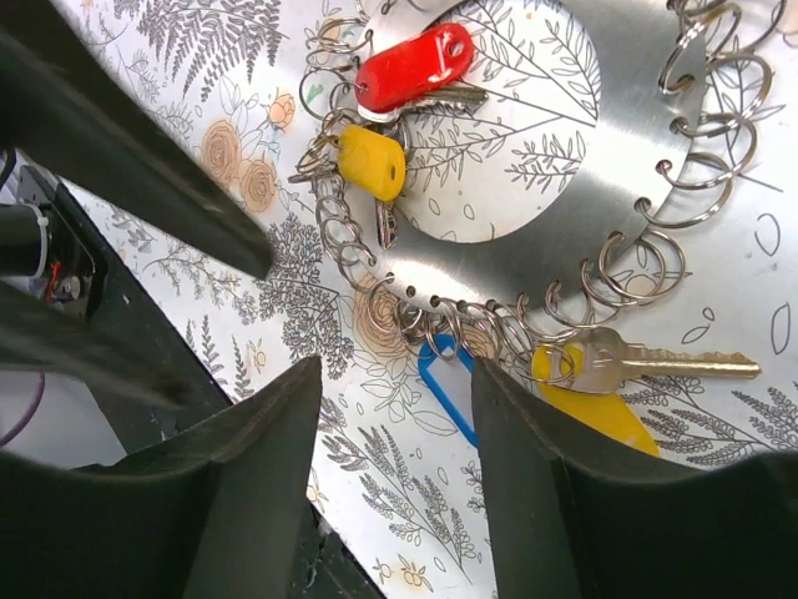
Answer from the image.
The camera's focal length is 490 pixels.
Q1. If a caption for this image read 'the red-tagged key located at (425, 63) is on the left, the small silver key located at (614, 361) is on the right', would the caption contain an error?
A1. no

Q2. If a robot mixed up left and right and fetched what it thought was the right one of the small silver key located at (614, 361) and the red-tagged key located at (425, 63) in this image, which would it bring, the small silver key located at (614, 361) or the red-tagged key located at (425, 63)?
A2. the red-tagged key

